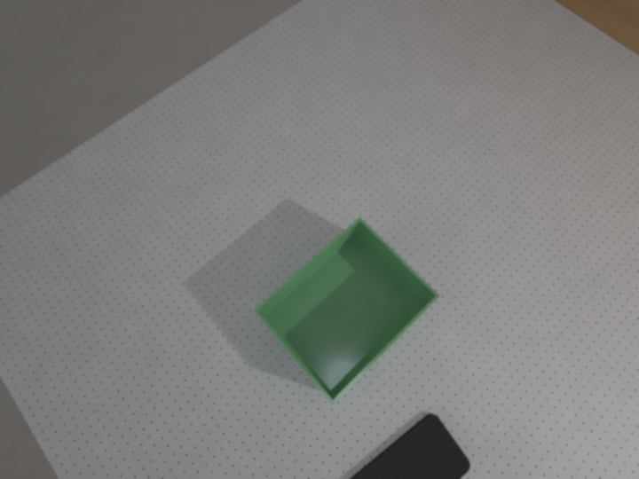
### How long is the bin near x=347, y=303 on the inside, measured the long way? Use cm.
15.7 cm

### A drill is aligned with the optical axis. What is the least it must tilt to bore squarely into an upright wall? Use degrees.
73 degrees

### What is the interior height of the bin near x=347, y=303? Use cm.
6.4 cm

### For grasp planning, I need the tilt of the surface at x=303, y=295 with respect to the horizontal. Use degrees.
0 degrees

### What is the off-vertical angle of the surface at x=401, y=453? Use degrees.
90 degrees

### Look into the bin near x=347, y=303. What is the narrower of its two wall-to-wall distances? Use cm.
12.1 cm

